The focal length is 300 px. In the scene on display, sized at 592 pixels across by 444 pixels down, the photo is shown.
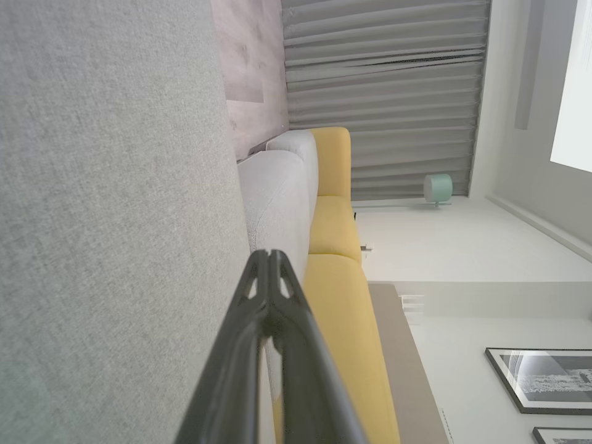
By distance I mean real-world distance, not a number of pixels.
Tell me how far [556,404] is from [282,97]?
117.92 inches

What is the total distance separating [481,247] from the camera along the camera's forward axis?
2420 millimetres

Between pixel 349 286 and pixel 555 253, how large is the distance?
1.800 metres

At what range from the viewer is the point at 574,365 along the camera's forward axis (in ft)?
5.261

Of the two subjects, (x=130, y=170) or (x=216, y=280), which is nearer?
(x=130, y=170)

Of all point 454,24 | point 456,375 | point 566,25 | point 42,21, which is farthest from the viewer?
point 454,24

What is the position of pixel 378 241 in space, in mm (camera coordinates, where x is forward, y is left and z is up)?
(2628, -698, -168)

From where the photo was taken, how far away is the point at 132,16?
166mm

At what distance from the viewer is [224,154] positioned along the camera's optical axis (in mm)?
318

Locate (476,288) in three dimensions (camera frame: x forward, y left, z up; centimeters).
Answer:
(196.9, -113.7, -42.0)

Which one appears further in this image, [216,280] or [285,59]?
[285,59]

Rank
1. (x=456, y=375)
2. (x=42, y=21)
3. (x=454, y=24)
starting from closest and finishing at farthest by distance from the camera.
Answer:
(x=42, y=21) < (x=456, y=375) < (x=454, y=24)

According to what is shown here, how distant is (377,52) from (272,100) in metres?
1.468

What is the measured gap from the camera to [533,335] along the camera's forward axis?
1841 millimetres

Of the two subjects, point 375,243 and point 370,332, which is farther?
point 375,243

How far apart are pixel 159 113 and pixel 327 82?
3.531 meters

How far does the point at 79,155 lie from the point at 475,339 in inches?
85.10

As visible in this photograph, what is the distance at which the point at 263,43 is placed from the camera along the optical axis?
88.59 inches

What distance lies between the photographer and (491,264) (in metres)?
2.172

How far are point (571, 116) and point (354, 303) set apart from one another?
240.7cm

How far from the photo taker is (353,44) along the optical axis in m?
3.243

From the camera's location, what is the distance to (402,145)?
353.2cm

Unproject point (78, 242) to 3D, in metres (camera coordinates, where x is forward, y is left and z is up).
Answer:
(0.120, 0.094, -0.009)
